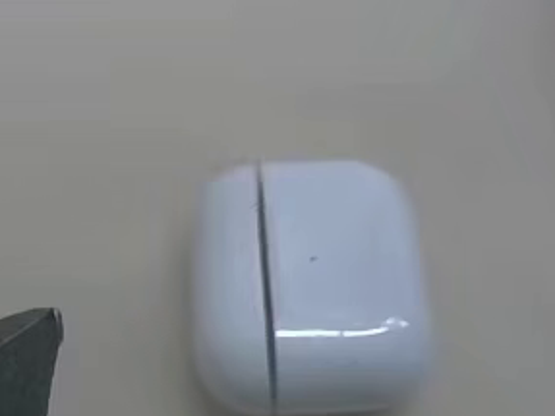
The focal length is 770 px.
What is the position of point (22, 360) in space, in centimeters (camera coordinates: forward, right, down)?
(8.3, -2.9, 1.7)

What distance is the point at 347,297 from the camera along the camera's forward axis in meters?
0.144

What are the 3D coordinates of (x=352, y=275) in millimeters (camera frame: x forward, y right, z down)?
(147, 14, 13)

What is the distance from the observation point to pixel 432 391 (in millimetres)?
148

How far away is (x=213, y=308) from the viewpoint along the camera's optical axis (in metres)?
0.145

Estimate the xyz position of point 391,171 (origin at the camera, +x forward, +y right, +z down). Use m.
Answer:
(0.183, 0.027, -0.008)

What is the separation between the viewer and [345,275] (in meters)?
0.146

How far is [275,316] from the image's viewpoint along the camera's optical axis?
0.141 meters

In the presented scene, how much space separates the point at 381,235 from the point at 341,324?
0.021m

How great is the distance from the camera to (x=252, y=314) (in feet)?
0.465

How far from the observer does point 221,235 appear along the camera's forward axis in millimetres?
155

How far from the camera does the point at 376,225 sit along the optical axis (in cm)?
15.3

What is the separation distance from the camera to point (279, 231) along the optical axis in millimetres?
152

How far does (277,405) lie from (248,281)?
24mm
